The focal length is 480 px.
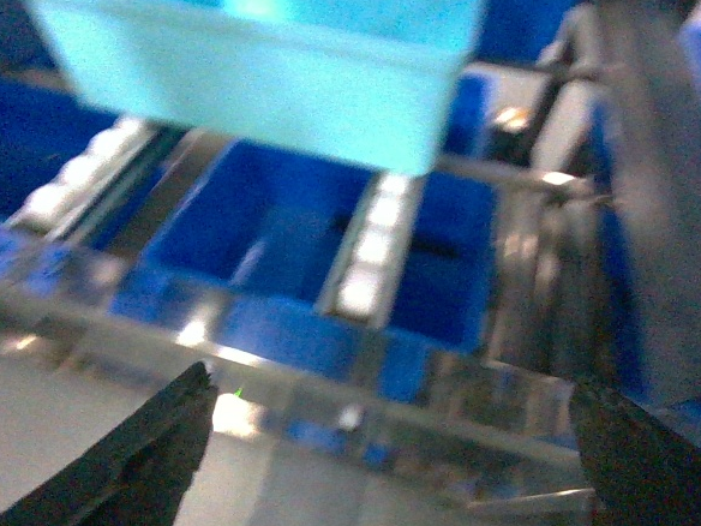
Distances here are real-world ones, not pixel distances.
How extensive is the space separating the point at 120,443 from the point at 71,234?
0.354 m

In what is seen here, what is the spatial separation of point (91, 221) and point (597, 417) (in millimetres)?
409

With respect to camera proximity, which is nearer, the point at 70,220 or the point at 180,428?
the point at 180,428

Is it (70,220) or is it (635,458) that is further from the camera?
(70,220)

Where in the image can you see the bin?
(267, 79)

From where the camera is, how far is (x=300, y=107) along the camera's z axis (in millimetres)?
389

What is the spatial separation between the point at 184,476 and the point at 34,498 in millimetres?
27

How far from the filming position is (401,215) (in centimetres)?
35.3

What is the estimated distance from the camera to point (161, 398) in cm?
8.5

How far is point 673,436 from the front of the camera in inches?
3.19

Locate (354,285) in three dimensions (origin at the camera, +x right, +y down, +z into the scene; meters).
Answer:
(0.003, 0.015, 0.333)

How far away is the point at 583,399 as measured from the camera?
9.5 cm

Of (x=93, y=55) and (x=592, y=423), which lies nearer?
(x=592, y=423)

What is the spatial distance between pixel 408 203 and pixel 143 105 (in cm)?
25.0

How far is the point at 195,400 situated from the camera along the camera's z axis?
0.286 ft

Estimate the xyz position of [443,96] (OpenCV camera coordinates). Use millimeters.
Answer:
(70, -126, 368)

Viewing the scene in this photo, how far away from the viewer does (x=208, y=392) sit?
3.79 inches

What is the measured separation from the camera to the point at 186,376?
0.091 meters
